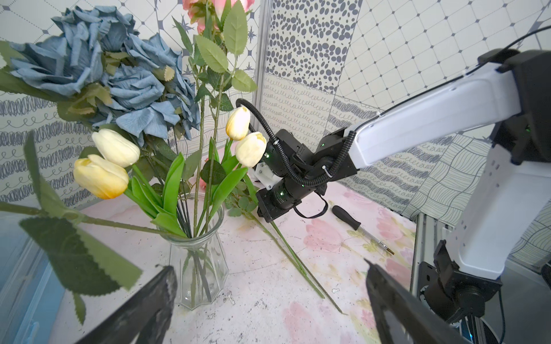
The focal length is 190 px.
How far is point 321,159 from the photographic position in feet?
1.04

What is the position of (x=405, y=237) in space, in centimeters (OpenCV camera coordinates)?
(38.2, 18.9, 55.1)

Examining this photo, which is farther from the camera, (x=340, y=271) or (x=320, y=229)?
(x=320, y=229)

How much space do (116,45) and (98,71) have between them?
0.06m

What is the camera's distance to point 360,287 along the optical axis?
1.386ft

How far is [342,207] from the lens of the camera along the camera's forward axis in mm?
613

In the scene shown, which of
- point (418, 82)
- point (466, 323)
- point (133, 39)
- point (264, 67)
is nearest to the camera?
point (133, 39)

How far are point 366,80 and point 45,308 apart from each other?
2.748ft

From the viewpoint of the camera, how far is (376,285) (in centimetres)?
8.7

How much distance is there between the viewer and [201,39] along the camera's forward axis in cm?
24.4

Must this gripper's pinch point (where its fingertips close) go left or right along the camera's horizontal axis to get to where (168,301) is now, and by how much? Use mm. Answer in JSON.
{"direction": "left", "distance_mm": 47}

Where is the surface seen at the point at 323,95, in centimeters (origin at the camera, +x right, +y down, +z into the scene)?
(19.0, -24.4, 70.2)

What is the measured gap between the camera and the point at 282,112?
840 millimetres

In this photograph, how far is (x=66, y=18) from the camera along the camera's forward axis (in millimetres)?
191

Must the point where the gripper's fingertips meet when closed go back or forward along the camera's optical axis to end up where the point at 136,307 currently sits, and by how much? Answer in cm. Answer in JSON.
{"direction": "back", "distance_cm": 2.6}

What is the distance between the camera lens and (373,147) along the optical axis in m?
0.28

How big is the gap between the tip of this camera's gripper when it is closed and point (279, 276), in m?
0.36

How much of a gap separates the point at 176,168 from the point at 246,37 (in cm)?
19.2

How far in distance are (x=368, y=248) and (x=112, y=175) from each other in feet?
1.82

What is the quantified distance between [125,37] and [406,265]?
0.68 metres

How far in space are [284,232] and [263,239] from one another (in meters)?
0.06

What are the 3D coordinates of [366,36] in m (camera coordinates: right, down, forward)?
(0.276, -0.356, 0.561)

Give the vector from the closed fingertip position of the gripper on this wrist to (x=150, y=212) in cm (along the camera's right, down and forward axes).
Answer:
(-15.0, 0.2, 14.4)

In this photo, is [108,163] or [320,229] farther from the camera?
[320,229]

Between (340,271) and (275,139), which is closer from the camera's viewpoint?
(275,139)

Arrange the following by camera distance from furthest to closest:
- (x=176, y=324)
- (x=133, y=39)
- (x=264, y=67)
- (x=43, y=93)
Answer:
1. (x=264, y=67)
2. (x=176, y=324)
3. (x=133, y=39)
4. (x=43, y=93)

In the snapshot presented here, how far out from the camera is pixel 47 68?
16.4 cm
